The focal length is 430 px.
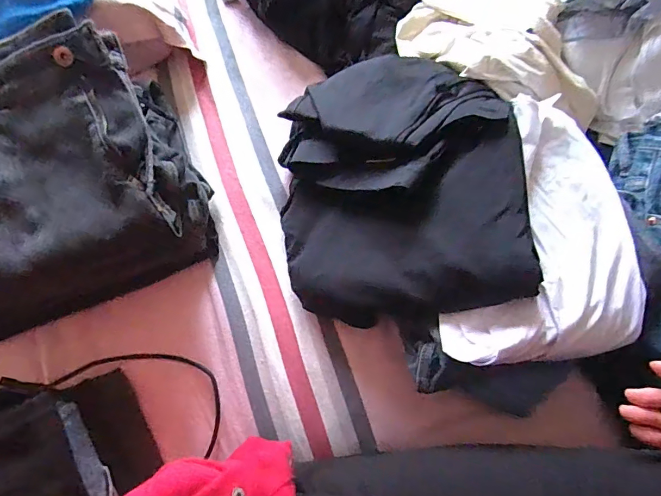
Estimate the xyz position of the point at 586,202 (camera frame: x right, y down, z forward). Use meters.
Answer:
(0.269, -0.048, 0.454)

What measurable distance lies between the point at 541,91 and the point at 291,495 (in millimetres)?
514

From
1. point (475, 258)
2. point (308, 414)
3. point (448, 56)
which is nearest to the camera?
point (475, 258)

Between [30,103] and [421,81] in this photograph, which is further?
[421,81]

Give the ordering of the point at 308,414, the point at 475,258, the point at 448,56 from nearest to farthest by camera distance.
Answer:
the point at 475,258
the point at 308,414
the point at 448,56

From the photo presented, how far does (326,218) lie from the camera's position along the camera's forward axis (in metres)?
0.507

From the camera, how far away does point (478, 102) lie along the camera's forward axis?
473 mm

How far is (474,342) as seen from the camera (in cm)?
40.6

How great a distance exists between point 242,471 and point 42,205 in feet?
1.076

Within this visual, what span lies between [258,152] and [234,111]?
0.257 feet

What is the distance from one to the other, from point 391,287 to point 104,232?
29.0cm

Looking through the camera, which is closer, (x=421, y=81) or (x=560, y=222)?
(x=560, y=222)

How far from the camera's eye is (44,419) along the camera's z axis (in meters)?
0.383

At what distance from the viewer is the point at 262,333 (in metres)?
0.519

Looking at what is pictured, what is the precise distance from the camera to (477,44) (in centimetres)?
55.2

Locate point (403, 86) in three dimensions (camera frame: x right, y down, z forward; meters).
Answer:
(0.085, -0.188, 0.504)

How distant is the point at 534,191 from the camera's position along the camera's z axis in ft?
1.488

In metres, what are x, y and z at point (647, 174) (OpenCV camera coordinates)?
(0.354, -0.082, 0.483)

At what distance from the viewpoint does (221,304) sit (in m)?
0.529

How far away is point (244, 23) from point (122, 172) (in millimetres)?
382

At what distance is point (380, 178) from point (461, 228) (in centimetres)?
10.3

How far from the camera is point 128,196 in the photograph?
0.409 meters

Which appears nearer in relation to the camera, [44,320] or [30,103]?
[30,103]
